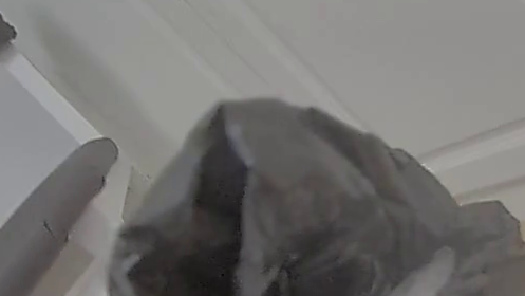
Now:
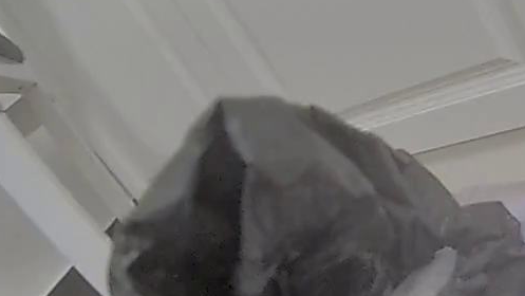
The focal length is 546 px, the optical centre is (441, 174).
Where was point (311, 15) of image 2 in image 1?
[394, 72]
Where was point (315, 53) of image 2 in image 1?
[401, 104]
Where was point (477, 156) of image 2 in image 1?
out of view
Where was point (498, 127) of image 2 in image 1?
out of view
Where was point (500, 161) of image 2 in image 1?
out of view
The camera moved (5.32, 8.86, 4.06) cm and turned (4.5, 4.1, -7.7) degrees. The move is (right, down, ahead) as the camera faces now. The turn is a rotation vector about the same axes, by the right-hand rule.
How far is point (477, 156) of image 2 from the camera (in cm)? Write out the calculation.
Match in image 1: out of view, so can't triangulate
Depth ≈ 58.9 cm
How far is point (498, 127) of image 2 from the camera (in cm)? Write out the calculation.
Match in image 1: out of view, so can't triangulate
Depth ≈ 54.6 cm
